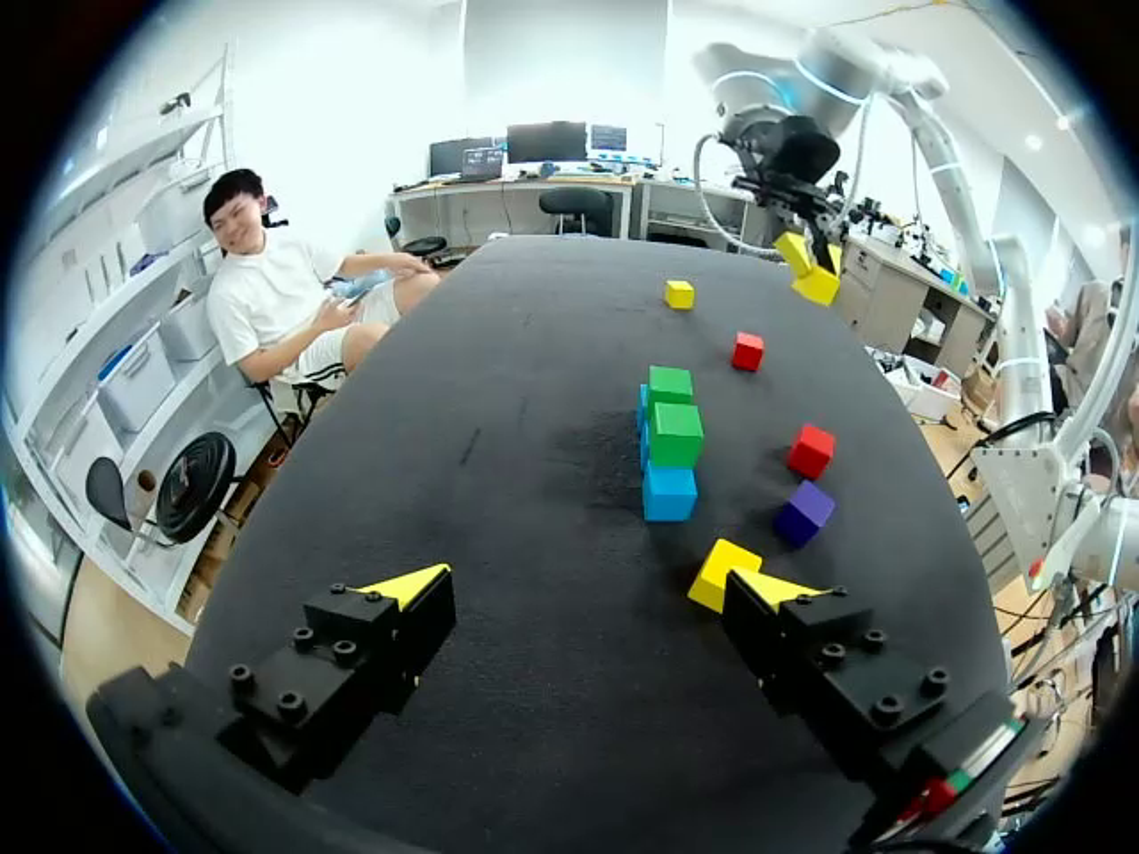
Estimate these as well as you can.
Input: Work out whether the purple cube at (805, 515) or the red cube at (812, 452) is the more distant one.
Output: That would be the red cube.
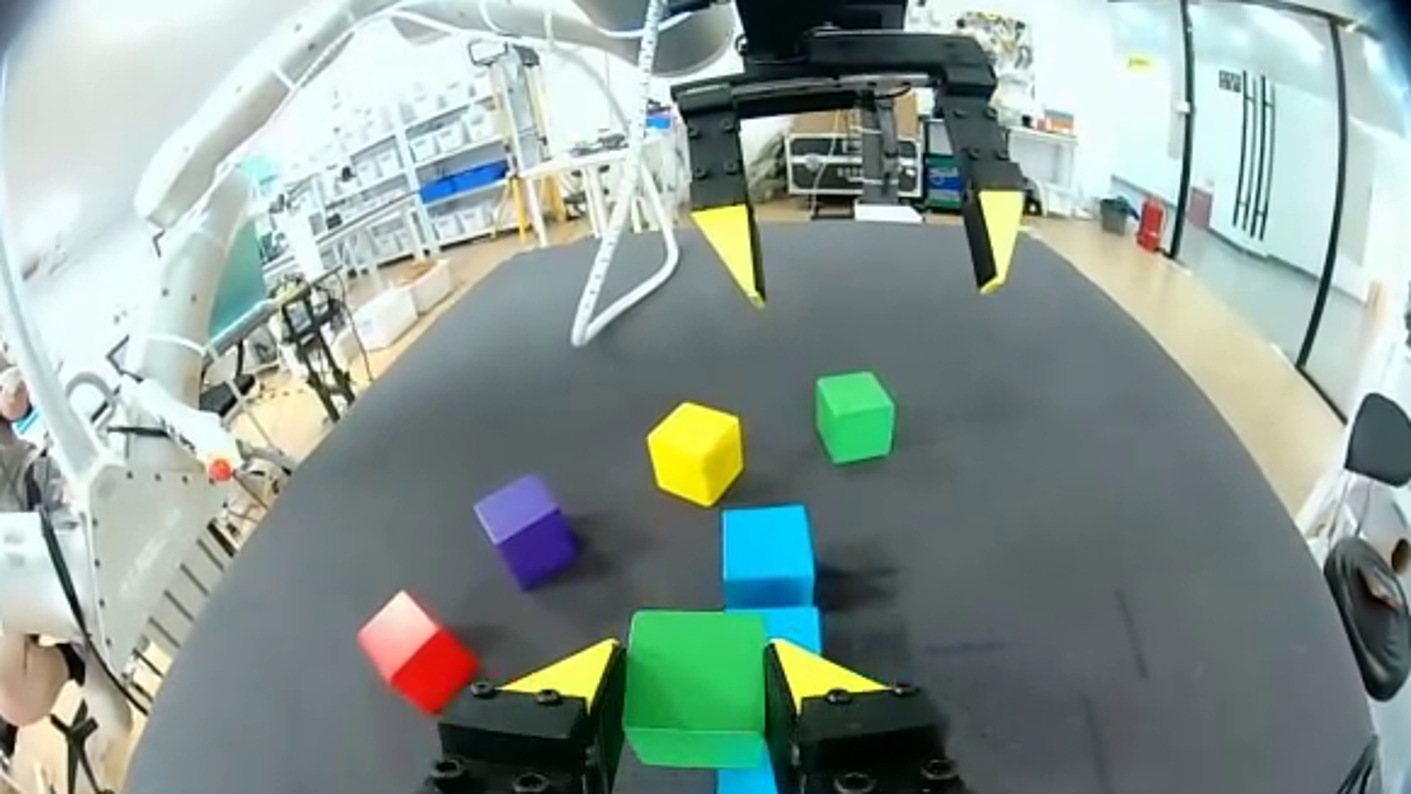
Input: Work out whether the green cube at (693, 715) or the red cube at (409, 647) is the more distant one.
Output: That would be the red cube.
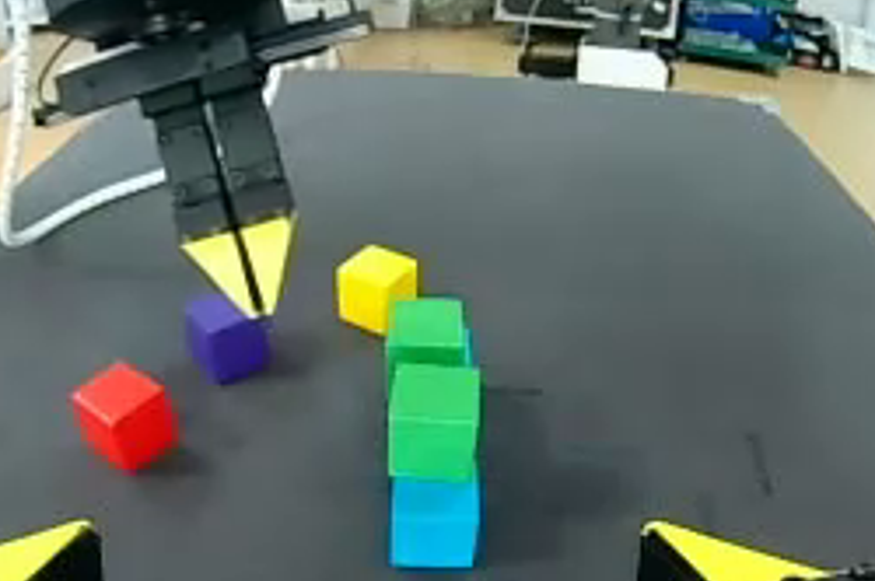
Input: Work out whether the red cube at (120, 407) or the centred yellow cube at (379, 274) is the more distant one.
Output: That would be the centred yellow cube.
